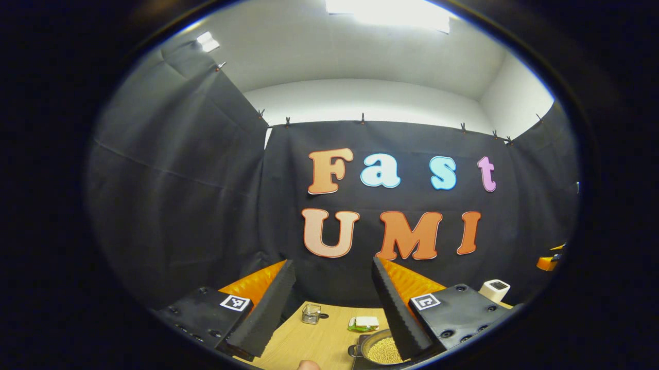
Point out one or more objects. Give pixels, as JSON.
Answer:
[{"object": "wooden table", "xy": [309, 341]}]

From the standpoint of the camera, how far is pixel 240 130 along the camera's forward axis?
82.4 centimetres

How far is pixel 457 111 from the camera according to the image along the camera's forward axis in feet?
5.317

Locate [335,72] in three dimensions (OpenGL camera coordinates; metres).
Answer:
(0.093, 2.008, -1.936)

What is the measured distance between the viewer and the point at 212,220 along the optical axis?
0.610m

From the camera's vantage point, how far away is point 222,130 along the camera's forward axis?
671mm

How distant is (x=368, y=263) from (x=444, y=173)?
0.685 metres

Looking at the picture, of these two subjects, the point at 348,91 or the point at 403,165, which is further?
the point at 348,91

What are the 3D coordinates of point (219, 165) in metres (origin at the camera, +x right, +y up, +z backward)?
(-0.541, 0.127, -0.676)

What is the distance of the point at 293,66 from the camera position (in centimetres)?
180.7

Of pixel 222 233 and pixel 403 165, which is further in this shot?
pixel 403 165

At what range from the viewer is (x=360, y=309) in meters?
0.656

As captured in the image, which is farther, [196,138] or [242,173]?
[242,173]

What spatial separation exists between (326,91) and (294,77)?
68.0cm

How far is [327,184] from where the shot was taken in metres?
0.916

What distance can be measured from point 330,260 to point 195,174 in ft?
2.640

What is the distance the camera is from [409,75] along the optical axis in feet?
5.548

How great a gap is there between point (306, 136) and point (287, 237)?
2.463 feet
